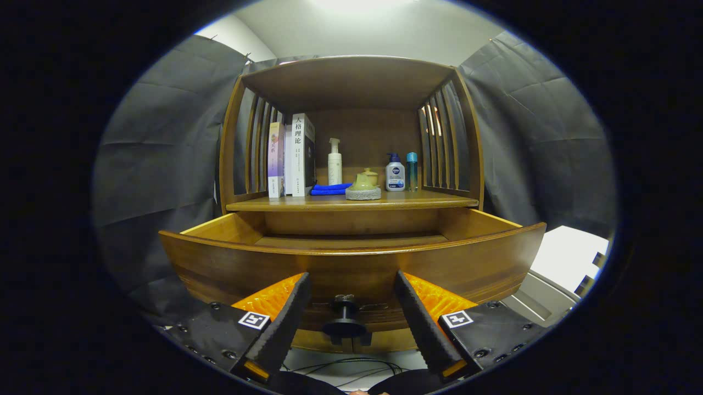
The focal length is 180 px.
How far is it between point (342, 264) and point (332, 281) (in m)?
0.022

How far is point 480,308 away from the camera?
0.063 m

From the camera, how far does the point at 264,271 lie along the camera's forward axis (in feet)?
0.452

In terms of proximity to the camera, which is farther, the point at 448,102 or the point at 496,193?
the point at 496,193

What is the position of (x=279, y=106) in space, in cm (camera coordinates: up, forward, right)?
(40.7, 51.0, -27.5)

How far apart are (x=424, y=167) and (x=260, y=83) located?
0.632m

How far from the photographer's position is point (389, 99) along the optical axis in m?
0.519

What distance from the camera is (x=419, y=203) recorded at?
311 mm

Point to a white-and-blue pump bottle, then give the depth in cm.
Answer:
[395, 173], 55.9 cm

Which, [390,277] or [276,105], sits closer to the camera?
[390,277]

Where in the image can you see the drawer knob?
[344,320]

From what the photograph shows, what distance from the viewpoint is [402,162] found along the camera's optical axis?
2.113ft

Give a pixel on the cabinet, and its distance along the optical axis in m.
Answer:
(351, 87), 0.432 m

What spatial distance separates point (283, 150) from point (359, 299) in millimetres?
465

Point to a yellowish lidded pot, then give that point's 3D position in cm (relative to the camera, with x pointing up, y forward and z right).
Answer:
[363, 181], at (5.7, 37.6, 1.7)

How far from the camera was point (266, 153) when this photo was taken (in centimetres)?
46.3

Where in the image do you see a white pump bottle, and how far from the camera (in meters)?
(334, 163), 0.538 meters

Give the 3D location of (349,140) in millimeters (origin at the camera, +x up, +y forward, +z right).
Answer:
(276, 635, -26)

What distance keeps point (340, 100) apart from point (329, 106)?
7.0 centimetres

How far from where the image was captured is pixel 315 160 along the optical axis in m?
0.637

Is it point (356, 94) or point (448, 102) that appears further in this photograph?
point (356, 94)

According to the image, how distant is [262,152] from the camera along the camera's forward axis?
453mm

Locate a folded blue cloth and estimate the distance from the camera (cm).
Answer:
(329, 187), 49.6 cm
